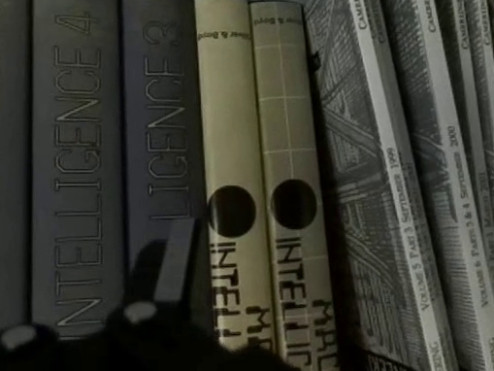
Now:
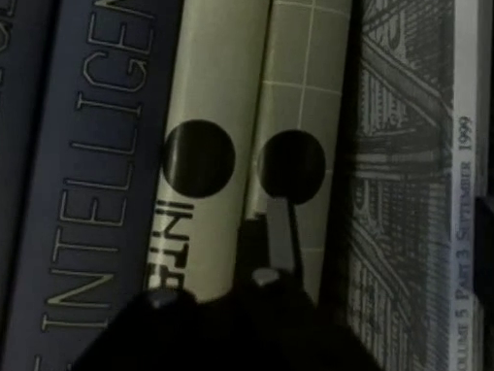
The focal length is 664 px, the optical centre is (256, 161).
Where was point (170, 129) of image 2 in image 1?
[209, 196]
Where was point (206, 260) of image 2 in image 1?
[249, 278]
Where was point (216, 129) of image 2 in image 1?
[239, 189]
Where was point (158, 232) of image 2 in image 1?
[215, 265]
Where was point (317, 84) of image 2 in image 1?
[299, 147]
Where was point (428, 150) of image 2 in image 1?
[376, 172]
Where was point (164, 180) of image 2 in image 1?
[212, 229]
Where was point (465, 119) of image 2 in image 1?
[390, 149]
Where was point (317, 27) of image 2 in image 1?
[290, 110]
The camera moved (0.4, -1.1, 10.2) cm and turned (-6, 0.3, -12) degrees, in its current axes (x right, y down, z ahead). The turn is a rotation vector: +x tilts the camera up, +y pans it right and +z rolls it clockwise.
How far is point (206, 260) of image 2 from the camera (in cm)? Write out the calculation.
Same point in image 1: (249, 278)
Lens distortion: small
With the camera's turn undone = (249, 278) rotated by (6, -0.3, 12) degrees = (229, 204)
Shift in y = 204 − 260 = -56 px
Pixels from centre = 204 − 161 = 43 px
Depth = (focal length × move down − pixels from centre × move ahead) ÷ shift = (664 × (-1.1) − 43 × 10.2) ÷ (-56) = (-730.4 − 438.6) ÷ (-56) = -1169 ÷ (-56) = 20.9 cm
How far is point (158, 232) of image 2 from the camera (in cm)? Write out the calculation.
Same point in image 1: (215, 265)
Lens distortion: small
With the camera's turn undone = (215, 265) rotated by (6, -0.3, 12) degrees = (199, 184)
Shift in y = 184 − 232 = -48 px
Pixels from centre = 184 − 161 = 23 px
Depth = (focal length × move down − pixels from centre × move ahead) ÷ shift = (664 × (-1.1) − 23 × 10.2) ÷ (-48) = (-730.4 − 234.6) ÷ (-48) = -965 ÷ (-48) = 20.1 cm
